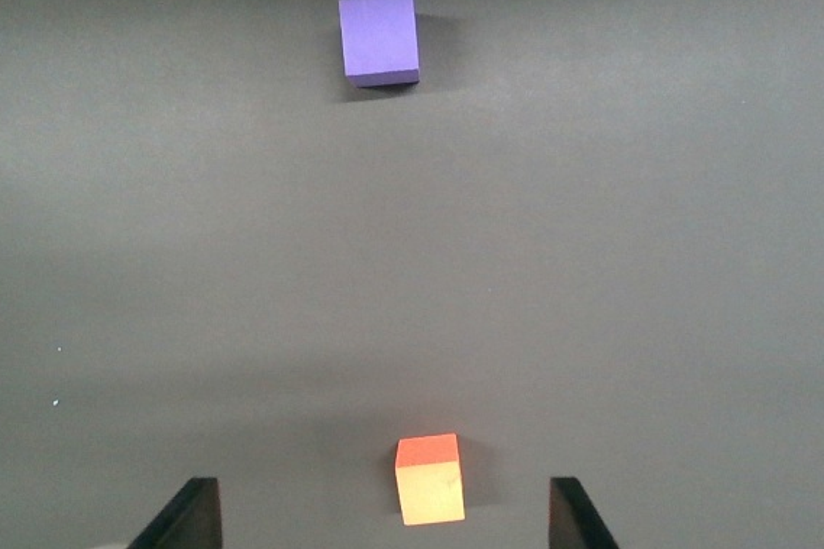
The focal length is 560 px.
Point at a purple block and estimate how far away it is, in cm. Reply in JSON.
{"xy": [380, 38], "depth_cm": 45.8}
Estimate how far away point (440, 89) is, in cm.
51.6
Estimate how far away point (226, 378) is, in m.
0.584
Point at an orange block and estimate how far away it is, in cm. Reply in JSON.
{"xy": [430, 480], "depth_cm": 53.4}
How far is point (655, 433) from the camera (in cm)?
57.4
